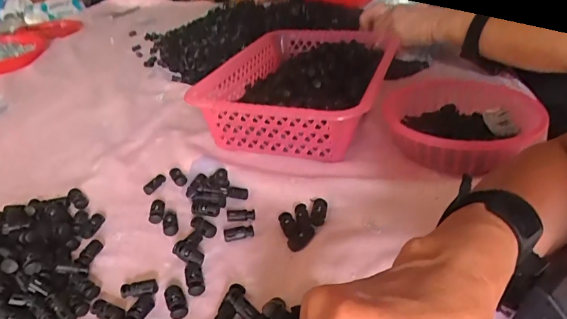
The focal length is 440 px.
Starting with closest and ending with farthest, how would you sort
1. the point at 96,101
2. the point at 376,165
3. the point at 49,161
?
the point at 376,165 → the point at 49,161 → the point at 96,101

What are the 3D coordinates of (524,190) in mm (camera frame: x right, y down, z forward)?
(172, 22, 312)

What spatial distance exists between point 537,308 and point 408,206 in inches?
6.55

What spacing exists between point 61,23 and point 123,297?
967 millimetres

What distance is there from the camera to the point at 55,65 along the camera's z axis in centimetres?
86.5

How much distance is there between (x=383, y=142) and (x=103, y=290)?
0.331m

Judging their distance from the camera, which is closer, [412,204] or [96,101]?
[412,204]

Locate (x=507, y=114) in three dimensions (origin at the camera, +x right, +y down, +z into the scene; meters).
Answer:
(0.262, -0.052, 0.511)

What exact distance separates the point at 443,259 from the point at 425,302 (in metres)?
0.043

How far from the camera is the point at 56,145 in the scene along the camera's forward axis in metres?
0.564

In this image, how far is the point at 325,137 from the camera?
46.2cm

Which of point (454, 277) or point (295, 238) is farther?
point (295, 238)

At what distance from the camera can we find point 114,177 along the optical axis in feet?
1.614

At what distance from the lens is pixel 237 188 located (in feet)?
1.484

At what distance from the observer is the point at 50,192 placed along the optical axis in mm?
486

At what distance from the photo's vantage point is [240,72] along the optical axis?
1.993 ft

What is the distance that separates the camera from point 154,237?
1.339 ft

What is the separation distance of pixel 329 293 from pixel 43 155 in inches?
19.01

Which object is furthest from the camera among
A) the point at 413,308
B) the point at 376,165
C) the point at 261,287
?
the point at 376,165

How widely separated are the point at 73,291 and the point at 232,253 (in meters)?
0.130

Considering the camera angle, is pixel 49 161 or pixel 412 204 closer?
pixel 412 204

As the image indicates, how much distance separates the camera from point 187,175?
497mm

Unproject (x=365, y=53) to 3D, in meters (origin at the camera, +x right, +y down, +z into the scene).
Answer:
(0.113, -0.146, 0.602)
